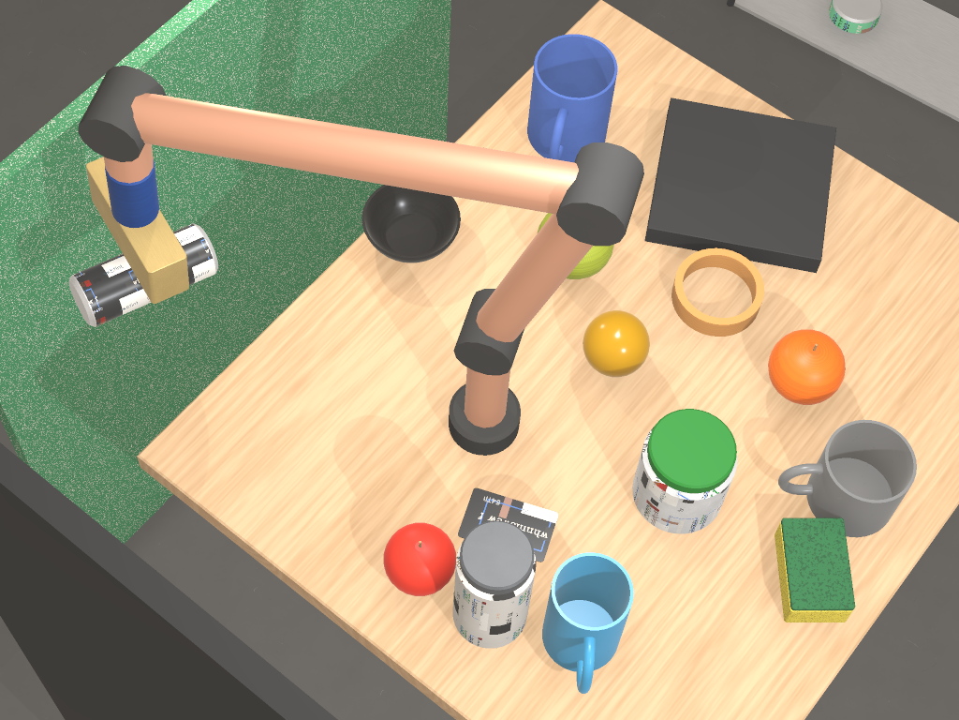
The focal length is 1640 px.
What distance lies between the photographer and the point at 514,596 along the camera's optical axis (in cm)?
140.4

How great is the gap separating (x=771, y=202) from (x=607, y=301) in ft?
0.682

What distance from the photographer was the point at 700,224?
1.720 m

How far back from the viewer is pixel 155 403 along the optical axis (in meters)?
2.108

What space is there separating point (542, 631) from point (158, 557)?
0.915m

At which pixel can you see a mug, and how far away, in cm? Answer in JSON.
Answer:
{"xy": [590, 604], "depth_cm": 153.6}

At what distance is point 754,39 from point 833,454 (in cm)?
133.3

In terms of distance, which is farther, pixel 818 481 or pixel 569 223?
pixel 818 481

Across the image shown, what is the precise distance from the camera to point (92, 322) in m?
1.541

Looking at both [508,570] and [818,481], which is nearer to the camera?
[508,570]

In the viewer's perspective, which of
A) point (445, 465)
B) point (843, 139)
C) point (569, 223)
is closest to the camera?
point (569, 223)

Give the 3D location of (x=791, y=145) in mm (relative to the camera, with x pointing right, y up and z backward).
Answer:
(337, 231, -1774)

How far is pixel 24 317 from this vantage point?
172.6 centimetres

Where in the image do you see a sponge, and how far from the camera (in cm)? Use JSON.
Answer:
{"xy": [814, 570], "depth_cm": 152.3}

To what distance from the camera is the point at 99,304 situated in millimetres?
1531

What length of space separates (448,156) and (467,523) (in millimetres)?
448

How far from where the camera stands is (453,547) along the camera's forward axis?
1.519 metres

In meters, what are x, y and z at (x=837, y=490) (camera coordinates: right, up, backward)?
(0.332, -0.121, -1.525)

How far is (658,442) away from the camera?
4.947ft
